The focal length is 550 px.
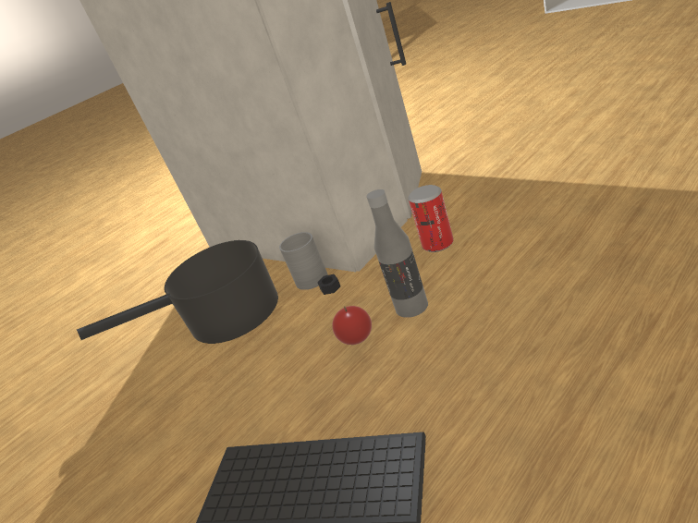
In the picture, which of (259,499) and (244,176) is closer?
(259,499)

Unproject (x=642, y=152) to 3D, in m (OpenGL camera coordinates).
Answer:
(0.632, 0.234, -1.179)

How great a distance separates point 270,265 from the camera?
4.203ft

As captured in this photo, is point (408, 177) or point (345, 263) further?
point (408, 177)

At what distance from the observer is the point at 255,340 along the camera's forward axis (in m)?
1.049

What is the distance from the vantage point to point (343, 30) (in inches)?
40.47

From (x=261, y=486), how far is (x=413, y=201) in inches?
22.80

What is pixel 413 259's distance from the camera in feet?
3.021

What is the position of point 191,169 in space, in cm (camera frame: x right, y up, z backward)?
(-36.2, 21.2, -127.4)

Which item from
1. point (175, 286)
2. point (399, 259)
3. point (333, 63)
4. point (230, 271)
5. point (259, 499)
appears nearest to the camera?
point (259, 499)

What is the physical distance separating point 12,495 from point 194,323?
39.8cm

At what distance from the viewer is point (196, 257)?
118.1cm

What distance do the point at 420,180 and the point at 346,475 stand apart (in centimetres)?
87.5

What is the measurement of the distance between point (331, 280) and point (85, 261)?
94.3cm

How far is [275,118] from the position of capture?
3.308ft

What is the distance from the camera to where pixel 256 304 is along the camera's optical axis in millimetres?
1073

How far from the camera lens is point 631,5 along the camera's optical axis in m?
2.137
